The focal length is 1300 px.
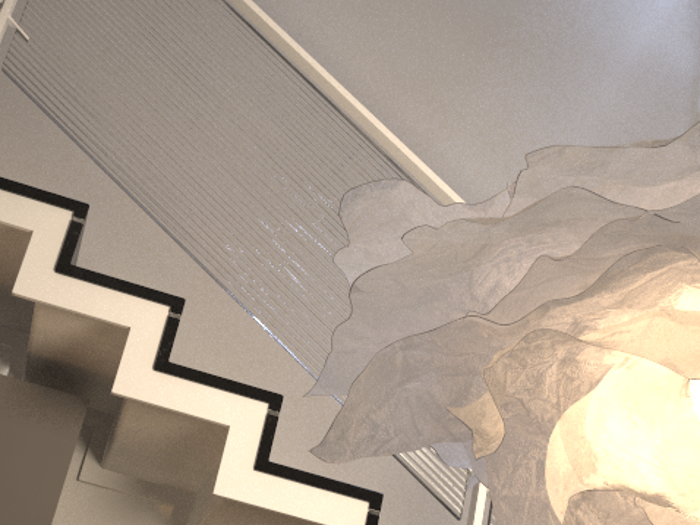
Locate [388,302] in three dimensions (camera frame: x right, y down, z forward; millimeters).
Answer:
(47, 48, 1563)

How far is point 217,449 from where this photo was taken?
348 cm

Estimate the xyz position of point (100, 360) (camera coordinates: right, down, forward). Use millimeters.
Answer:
(-682, 266, 3540)

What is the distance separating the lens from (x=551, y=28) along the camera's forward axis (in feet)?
16.5

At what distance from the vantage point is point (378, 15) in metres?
4.83

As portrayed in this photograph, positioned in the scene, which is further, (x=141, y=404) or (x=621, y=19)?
(x=621, y=19)

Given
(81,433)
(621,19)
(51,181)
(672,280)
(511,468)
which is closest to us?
(672,280)

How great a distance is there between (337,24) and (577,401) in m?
3.27

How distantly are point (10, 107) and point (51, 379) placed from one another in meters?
1.02

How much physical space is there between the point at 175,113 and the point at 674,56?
8.34ft

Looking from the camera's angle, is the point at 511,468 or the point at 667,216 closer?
the point at 667,216

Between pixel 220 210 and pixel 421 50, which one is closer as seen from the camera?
pixel 220 210

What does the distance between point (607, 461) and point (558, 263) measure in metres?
0.26

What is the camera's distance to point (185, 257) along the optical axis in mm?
4236

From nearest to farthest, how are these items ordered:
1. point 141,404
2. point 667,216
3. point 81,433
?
point 667,216 < point 141,404 < point 81,433

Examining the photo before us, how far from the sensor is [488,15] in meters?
4.97

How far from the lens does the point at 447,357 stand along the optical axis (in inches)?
64.2

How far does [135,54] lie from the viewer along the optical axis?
3.38m

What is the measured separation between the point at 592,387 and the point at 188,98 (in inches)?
76.2

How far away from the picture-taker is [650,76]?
507 cm

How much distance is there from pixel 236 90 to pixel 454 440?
73.2 inches

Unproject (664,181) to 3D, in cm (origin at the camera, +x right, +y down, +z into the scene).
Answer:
(31, -8, 127)

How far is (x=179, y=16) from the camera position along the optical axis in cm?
346
